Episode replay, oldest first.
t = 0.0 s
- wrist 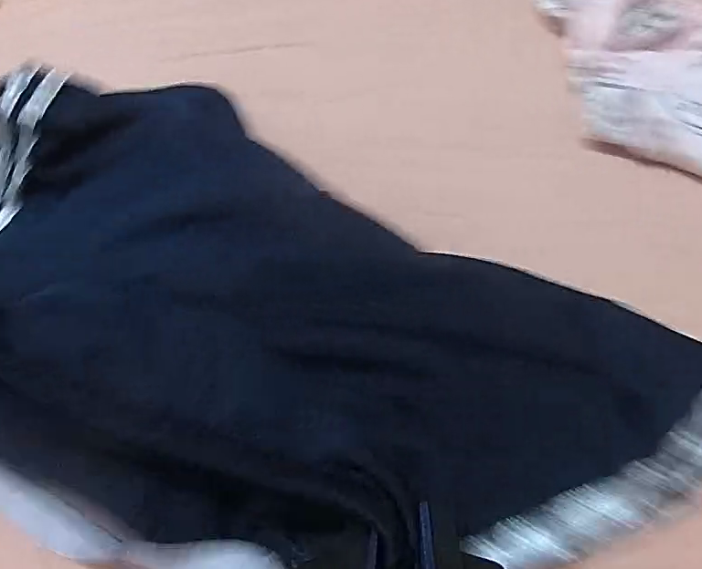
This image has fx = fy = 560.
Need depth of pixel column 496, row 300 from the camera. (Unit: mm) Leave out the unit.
167
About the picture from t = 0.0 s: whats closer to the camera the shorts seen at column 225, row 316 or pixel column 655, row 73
shorts seen at column 225, row 316
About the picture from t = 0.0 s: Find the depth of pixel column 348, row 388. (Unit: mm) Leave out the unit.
151
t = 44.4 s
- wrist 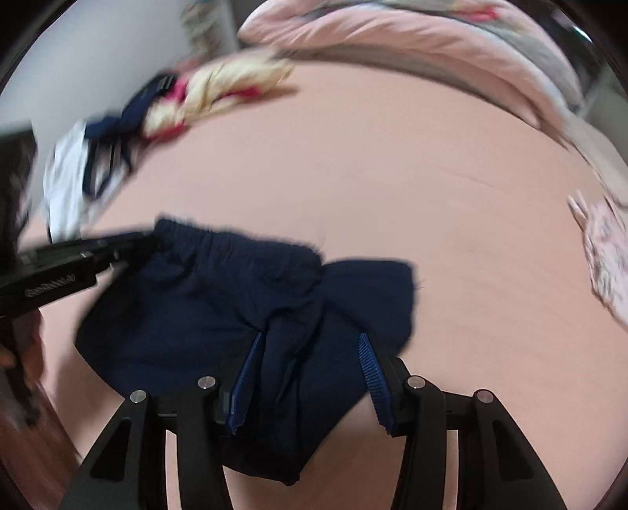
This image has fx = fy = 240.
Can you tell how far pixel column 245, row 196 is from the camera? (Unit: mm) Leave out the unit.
200
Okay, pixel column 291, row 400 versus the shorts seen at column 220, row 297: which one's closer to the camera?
pixel column 291, row 400
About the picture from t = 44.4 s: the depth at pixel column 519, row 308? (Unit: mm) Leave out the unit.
122
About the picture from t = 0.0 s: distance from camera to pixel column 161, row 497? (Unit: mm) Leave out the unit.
136
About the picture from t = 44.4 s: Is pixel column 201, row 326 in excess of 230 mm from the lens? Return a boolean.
false
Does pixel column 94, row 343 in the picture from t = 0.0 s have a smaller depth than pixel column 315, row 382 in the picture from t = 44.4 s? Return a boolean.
false
